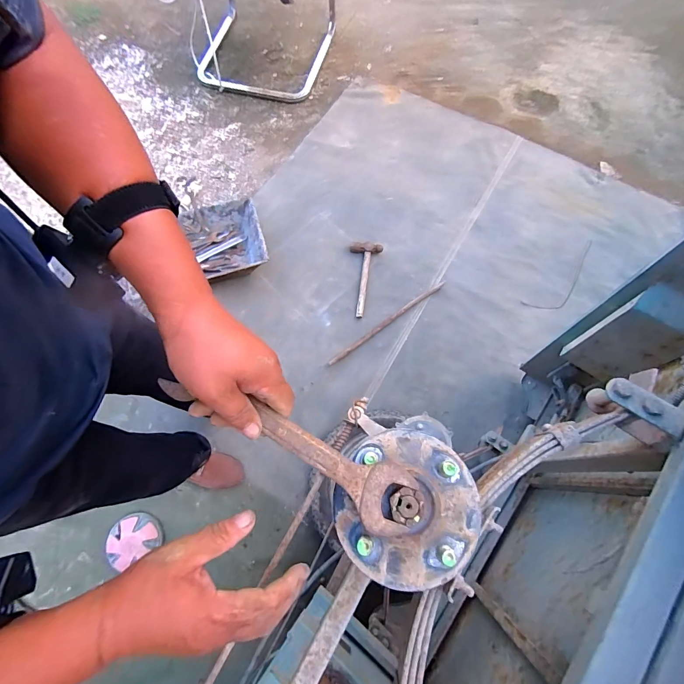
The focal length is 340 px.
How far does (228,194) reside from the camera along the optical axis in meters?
1.441

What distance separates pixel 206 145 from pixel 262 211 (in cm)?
46.7

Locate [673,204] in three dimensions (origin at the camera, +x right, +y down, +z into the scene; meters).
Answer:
(1.338, -0.555, 1.387)

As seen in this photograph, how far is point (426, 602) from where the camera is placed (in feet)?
1.219

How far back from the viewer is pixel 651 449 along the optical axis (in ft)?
1.417

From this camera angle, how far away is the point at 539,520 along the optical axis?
0.788 m

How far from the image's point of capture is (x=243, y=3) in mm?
1812

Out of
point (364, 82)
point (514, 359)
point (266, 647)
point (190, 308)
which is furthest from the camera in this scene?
point (364, 82)

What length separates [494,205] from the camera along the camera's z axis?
1.391 meters

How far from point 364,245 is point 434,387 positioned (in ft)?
1.938

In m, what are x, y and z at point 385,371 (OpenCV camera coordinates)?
(0.151, 0.102, 1.190)

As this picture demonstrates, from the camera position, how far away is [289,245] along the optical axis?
136.3 centimetres

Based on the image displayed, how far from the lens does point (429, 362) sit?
1205 mm

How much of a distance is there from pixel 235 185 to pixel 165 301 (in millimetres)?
1394

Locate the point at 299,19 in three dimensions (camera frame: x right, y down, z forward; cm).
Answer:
(-21.9, -165.8, 177.0)

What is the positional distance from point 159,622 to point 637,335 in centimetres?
84.1

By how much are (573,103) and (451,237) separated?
0.888 m

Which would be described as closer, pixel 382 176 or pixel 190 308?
pixel 190 308

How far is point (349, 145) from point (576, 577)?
159.5cm

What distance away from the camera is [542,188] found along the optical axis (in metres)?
1.408

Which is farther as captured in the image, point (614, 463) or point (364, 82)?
point (364, 82)

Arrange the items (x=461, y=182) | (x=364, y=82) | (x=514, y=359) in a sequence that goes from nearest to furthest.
(x=514, y=359)
(x=461, y=182)
(x=364, y=82)

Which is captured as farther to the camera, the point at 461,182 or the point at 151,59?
the point at 151,59
